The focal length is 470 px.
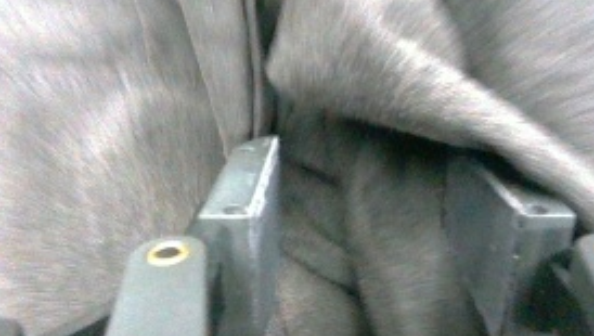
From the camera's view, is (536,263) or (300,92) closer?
(536,263)

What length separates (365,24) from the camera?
8.6 centimetres

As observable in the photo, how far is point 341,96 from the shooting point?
0.094m

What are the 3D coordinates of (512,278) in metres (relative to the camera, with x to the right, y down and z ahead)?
(0.035, 0.018, 0.076)

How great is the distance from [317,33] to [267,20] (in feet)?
0.088

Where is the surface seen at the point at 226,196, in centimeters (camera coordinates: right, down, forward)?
(-1.2, 0.5, 8.3)

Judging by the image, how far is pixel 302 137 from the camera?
124 millimetres

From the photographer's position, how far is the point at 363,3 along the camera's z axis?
8.6 cm

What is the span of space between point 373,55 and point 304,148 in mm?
44

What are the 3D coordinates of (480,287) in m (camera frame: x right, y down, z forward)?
(0.034, 0.022, 0.086)

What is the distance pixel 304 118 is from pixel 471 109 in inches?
1.96

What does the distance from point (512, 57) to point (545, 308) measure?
0.045m

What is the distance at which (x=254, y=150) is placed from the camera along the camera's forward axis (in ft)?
0.329

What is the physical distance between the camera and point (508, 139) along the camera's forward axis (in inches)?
3.12

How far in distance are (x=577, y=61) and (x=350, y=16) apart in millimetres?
42

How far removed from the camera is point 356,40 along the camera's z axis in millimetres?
87

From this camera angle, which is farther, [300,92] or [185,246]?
[300,92]

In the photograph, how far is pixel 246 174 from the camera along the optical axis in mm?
89

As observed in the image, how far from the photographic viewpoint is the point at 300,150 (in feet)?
0.411
